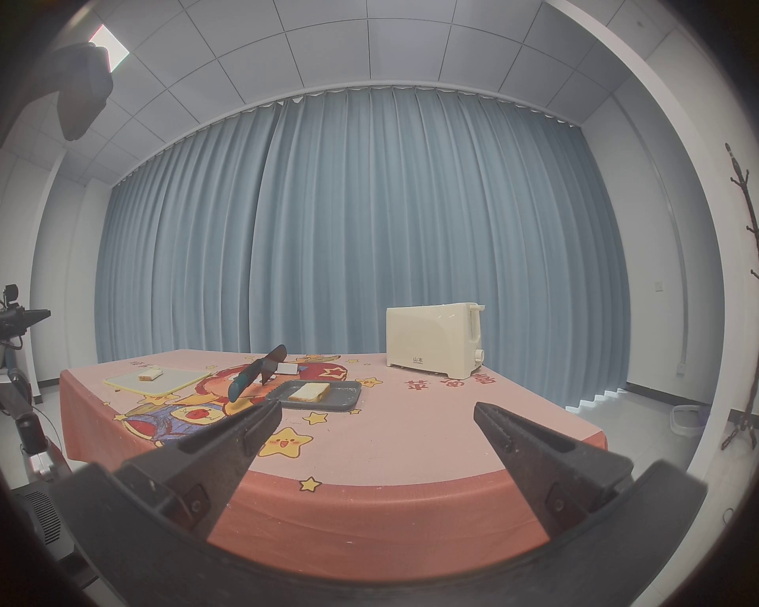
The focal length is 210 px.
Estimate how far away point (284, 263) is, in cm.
123.5
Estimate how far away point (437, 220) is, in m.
1.23
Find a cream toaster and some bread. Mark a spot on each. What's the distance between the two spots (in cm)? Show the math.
Cream toaster: at (428, 338), depth: about 45.2 cm
Bread: at (312, 393), depth: about 33.3 cm
Difference in the image plane: about 23.9 cm
Depth difference = 45.2 - 33.3 = 11.9 cm
Straight-line distance = sqrt(difference in the image plane^2 + depth difference^2) = sqrt(23.9^2 + 11.9^2) = 26.7 cm
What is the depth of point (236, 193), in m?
1.26
